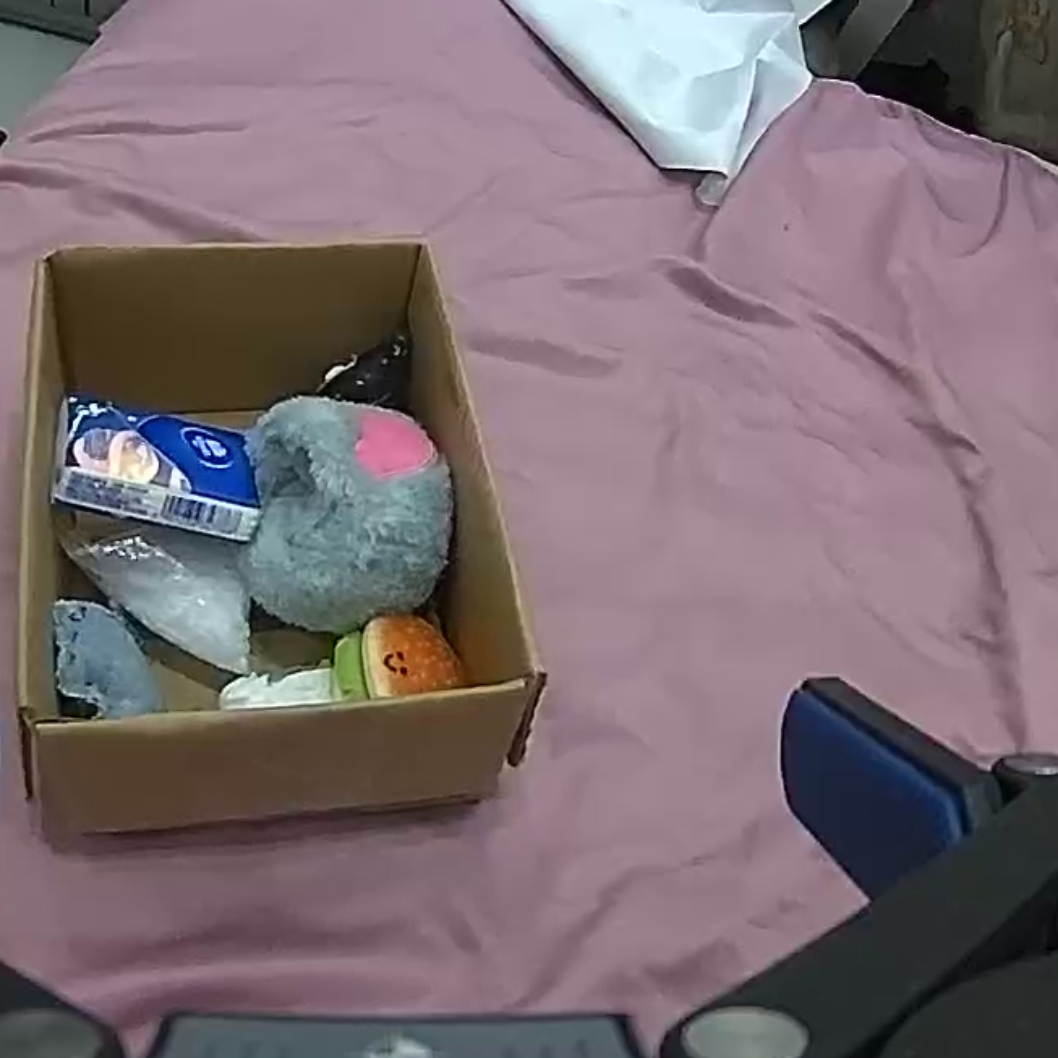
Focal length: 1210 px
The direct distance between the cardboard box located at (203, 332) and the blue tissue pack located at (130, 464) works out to 9 cm.
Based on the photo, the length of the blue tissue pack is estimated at 7 cm.
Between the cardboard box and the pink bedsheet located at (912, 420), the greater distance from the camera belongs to the pink bedsheet.
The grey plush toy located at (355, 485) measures 7 cm across.
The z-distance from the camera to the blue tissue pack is 41 cm.
